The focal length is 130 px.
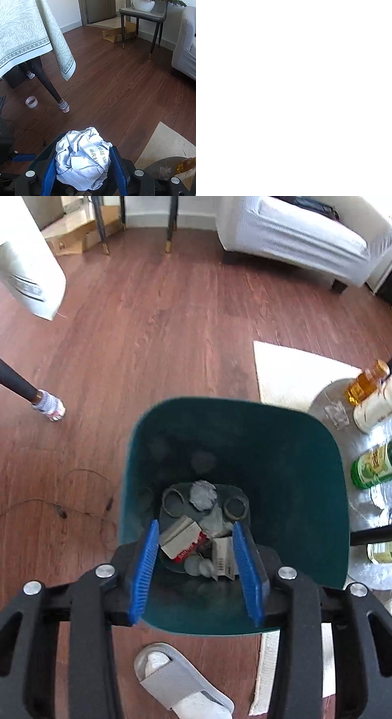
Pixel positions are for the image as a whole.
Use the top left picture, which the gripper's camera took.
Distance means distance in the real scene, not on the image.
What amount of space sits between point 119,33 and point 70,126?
52.95 inches

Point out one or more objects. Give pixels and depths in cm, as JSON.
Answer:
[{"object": "crumpled white paper ball", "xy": [83, 162], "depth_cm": 9.0}]

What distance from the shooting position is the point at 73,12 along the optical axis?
5.531 feet

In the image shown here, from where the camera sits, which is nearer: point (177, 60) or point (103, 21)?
point (177, 60)

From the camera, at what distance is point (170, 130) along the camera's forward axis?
0.64 m

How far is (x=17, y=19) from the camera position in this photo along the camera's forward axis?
25.4 centimetres

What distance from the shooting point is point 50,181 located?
0.07 m

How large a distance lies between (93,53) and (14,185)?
49.36 inches

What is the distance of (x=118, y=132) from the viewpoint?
65.0cm

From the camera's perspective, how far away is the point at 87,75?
0.97 meters

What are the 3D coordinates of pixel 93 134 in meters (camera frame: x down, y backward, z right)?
(0.033, -0.113, -0.004)

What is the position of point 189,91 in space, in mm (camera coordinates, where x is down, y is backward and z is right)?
(-81, -841, 745)

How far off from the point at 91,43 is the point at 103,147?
1.44 metres

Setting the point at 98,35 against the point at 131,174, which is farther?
the point at 98,35

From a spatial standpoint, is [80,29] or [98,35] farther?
[80,29]

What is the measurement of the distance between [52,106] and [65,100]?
9.2cm

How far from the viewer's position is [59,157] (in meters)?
0.09

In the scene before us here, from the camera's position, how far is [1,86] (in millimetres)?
987
